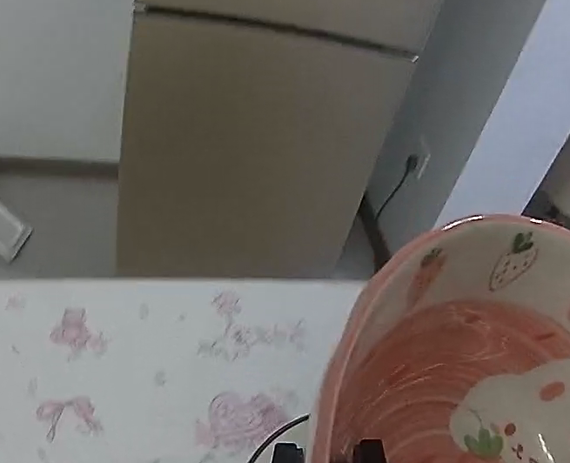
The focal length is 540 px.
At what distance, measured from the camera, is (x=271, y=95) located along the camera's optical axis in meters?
0.96

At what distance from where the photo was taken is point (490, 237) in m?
0.12

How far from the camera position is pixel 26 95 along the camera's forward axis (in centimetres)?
138.2

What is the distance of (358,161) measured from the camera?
1.08 m

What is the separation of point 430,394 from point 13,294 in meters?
0.27

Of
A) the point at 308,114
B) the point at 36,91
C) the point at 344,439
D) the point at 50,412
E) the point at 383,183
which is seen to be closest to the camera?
the point at 344,439

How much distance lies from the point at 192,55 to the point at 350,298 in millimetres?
662

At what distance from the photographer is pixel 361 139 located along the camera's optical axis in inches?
41.26

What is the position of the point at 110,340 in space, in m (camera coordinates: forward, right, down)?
(0.299, -0.104, 0.061)

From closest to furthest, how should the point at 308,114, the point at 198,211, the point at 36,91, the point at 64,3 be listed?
the point at 308,114 → the point at 198,211 → the point at 64,3 → the point at 36,91

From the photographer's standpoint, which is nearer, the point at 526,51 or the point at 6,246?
the point at 526,51

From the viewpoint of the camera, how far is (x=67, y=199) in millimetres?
1490

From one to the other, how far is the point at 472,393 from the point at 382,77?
0.90 m

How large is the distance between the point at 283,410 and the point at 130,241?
0.93 m

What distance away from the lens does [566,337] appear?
12.7 centimetres

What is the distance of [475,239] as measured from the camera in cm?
11.5

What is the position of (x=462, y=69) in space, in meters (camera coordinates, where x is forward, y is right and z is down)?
(1.249, 0.431, -0.419)

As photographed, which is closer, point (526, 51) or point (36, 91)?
point (526, 51)

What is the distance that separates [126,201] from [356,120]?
0.49 metres

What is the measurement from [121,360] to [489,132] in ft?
3.51

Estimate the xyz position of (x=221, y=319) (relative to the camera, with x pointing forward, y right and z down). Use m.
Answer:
(0.332, -0.040, 0.055)

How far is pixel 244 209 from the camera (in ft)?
3.70

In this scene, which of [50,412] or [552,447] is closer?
[552,447]
